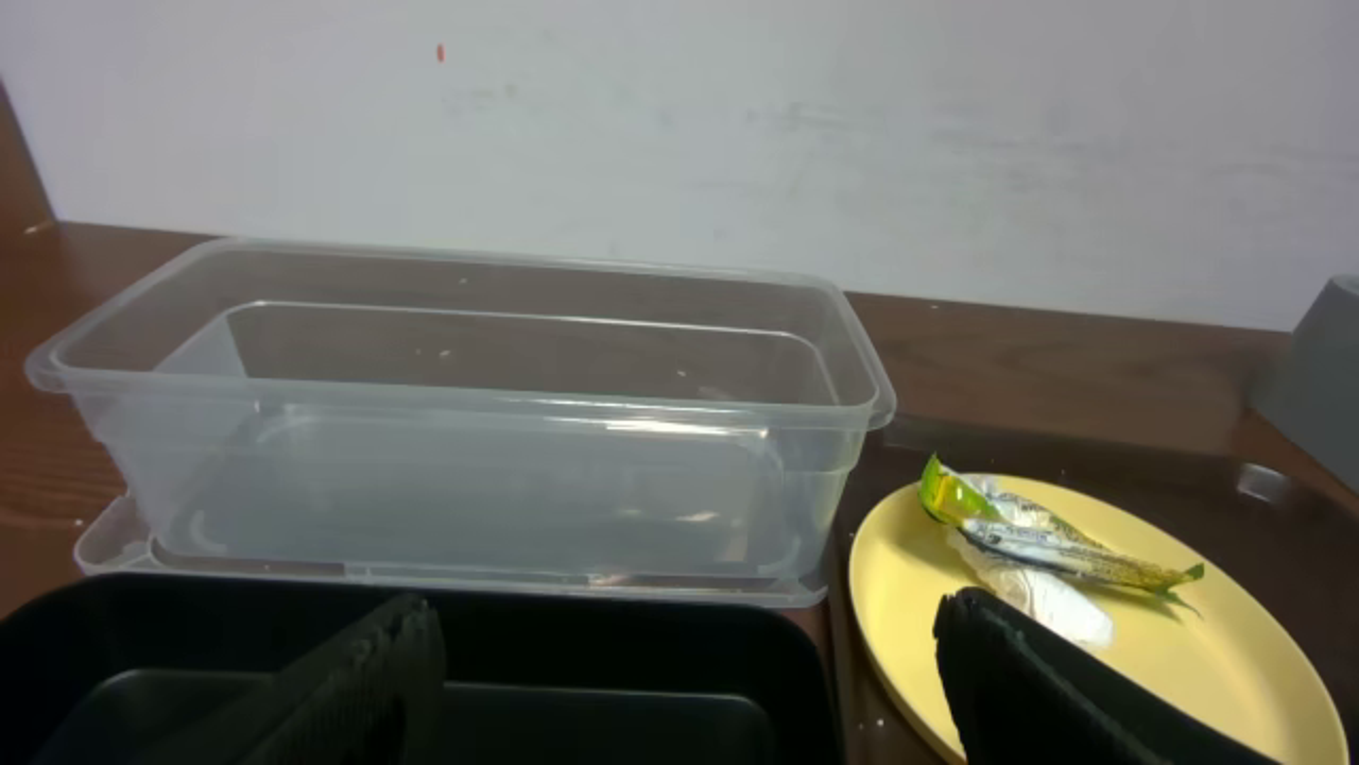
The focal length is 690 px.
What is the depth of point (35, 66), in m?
0.532
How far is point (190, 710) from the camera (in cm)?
24.2
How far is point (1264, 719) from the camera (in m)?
0.266
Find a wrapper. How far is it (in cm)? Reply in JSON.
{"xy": [1052, 540], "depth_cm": 29.9}
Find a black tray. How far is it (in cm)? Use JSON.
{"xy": [597, 702], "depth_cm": 25.6}
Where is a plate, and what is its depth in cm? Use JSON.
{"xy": [914, 619], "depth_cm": 30.1}
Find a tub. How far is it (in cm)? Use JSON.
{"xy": [470, 428], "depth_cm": 25.8}
